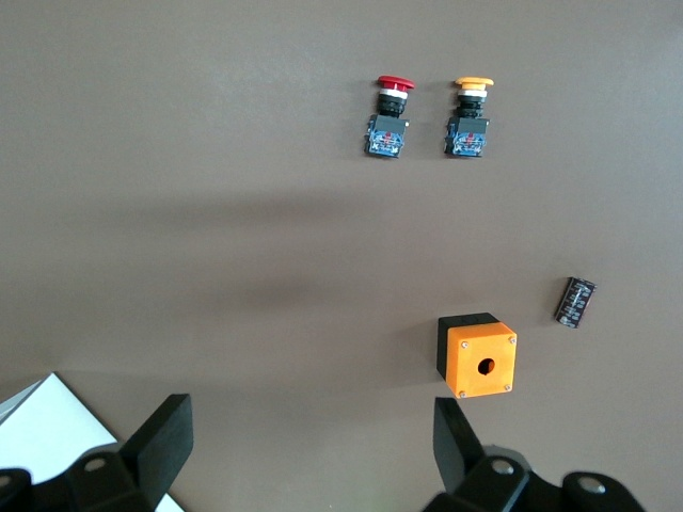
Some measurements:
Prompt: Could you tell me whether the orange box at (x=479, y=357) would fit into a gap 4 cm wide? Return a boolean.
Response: false

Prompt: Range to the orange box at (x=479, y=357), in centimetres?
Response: approx. 47.9 cm

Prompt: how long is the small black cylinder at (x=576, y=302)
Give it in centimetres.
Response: approx. 6.2 cm

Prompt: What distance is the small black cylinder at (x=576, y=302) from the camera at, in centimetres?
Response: approx. 52.8 cm

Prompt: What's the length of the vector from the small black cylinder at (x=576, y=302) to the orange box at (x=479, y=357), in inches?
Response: approx. 6.3 in

